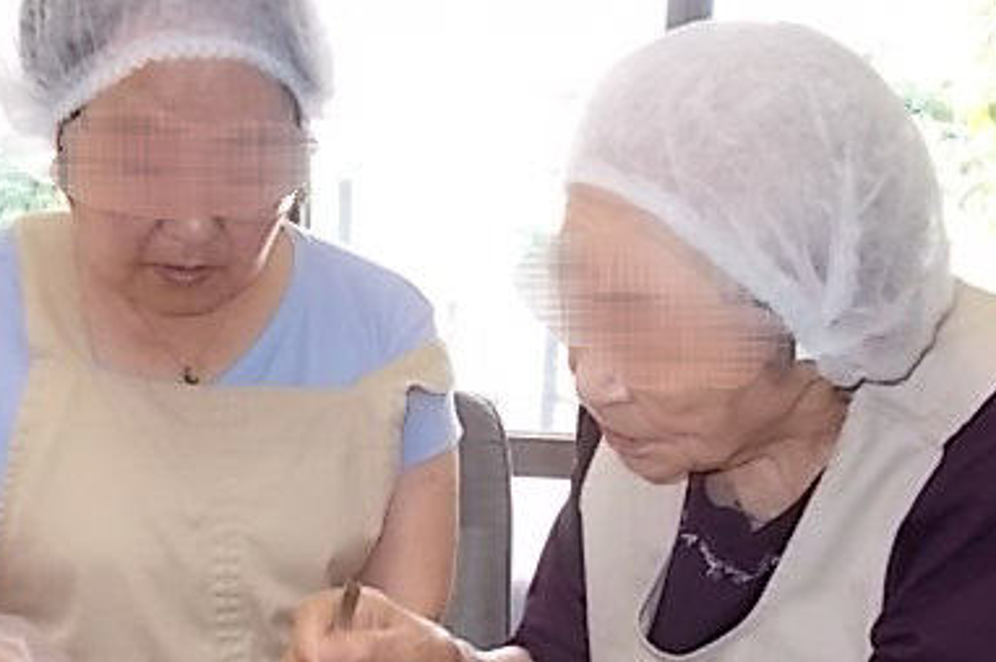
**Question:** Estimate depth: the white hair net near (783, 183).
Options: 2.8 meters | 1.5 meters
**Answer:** 1.5 meters

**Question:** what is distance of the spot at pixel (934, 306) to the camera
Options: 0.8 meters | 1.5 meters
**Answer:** 1.5 meters

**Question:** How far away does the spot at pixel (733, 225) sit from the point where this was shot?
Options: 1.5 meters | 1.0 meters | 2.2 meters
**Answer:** 1.5 meters

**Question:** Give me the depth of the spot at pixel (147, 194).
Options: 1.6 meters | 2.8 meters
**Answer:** 1.6 meters

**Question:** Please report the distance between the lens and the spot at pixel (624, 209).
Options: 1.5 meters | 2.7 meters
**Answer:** 1.5 meters

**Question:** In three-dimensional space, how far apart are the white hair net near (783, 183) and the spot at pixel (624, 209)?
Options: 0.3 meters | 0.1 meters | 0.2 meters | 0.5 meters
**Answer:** 0.1 meters

